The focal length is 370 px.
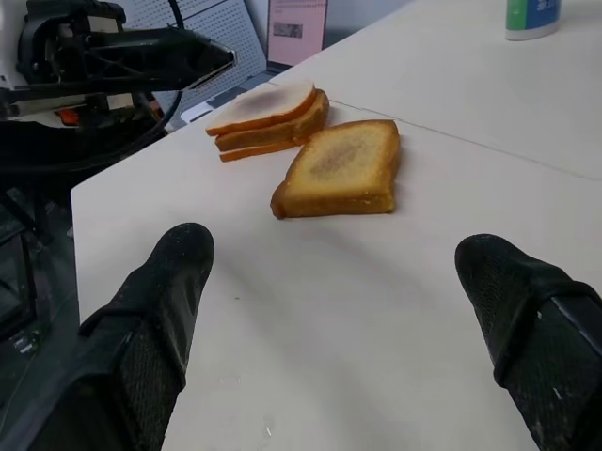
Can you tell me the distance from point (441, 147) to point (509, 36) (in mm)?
259

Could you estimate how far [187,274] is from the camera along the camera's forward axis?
8.5cm

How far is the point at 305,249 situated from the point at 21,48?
22.6 cm

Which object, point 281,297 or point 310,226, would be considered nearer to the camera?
point 281,297

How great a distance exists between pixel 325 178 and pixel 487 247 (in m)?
0.27

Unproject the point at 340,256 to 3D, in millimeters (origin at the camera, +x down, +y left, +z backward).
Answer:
(25, -35, -297)

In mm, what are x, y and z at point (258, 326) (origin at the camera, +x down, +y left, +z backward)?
(73, 27, -270)

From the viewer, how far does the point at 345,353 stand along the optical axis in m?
0.23

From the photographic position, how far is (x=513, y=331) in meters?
0.07

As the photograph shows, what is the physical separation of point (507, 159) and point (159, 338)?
336 mm

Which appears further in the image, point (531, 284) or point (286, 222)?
point (286, 222)

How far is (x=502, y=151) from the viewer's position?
0.33 m

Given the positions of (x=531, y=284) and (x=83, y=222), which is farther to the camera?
(x=83, y=222)

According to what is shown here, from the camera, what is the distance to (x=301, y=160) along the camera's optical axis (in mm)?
395

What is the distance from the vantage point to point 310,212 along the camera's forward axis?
347 mm

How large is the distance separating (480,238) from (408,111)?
37.8cm

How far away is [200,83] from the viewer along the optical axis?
0.18m

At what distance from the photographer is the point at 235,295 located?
303mm

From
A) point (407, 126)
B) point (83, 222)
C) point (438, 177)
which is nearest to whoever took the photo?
point (438, 177)

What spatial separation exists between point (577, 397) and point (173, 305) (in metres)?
0.07

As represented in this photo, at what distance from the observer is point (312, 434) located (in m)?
0.20

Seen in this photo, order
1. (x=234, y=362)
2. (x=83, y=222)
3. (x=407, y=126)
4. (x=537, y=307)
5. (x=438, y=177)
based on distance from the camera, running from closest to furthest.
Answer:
(x=537, y=307) → (x=234, y=362) → (x=438, y=177) → (x=407, y=126) → (x=83, y=222)

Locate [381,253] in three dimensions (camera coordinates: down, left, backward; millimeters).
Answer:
(21, -66, -284)
